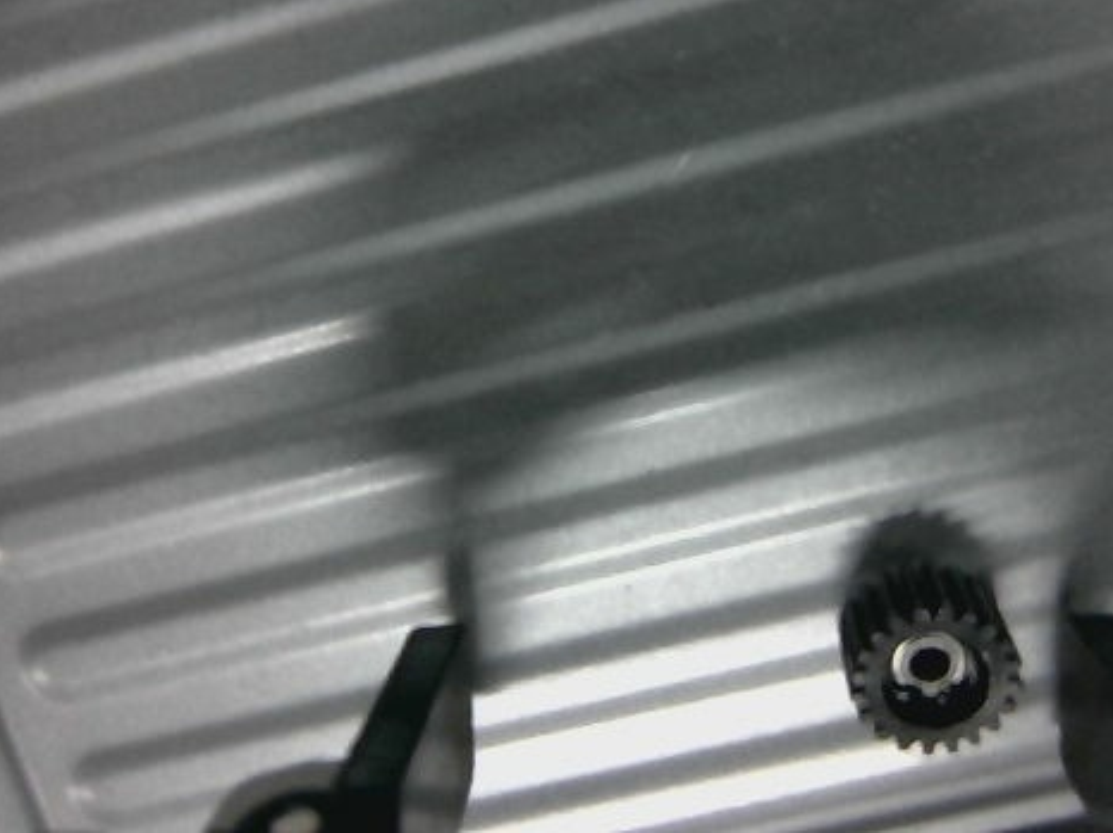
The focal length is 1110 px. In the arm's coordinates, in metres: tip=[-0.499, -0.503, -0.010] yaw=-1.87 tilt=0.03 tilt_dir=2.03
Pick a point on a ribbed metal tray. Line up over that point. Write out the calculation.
Ribbed metal tray: pixel (629, 48)
Where the gripper would land: (760, 659)
Offset right in the picture ~ -0.016 m
Offset up in the picture ~ 0.086 m
Picture right, in the arm's axes = (cos(yaw), sin(yaw)) = (cos(-1.87), sin(-1.87)) = (-0.295, -0.956)
Picture up, in the arm's axes = (-sin(yaw), cos(yaw)) = (0.956, -0.295)
Move = offset right * picture right + offset up * picture up = -0.016 * (-0.295, -0.956) + 0.086 * (0.956, -0.295) = (0.087, -0.010) m
Target = tip + move = (-0.499, -0.503) + (0.087, -0.010) = (-0.412, -0.513) m
Length of the move = sqrt(0.087**2 + (-0.010)**2) = 0.088 m
Lined up before moving (within 0.02 m)? 0.088 >= 0.02, so no
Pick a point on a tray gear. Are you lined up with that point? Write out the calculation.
Tray gear: pixel (932, 662)
Where the gripper would land: (760, 659)
Offset right in the picture ~ 0.020 m
Offset up in the picture ~ 0.008 m
Picture right, in the arm's axes = (cos(yaw), sin(yaw)) = (cos(-1.87), sin(-1.87)) = (-0.295, -0.956)
Picture up, in the arm's axes = (-sin(yaw), cos(yaw)) = (0.956, -0.295)
Move = offset right * picture right + offset up * picture up = 0.020 * (-0.295, -0.956) + 0.008 * (0.956, -0.295) = (0.002, -0.021) m
Target = tip + move = (-0.499, -0.503) + (0.002, -0.021) = (-0.497, -0.524) m
Length of the move = sqrt(0.002**2 + (-0.021)**2) = 0.021 m
Lined up (within 0.02 m)? 0.021 >= 0.02, so no
